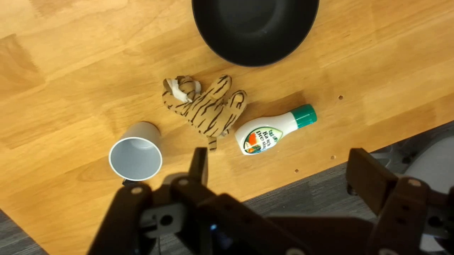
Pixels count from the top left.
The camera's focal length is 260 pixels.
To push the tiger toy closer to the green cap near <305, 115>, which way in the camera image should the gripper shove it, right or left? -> right
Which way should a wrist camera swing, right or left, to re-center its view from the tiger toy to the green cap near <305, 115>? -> right
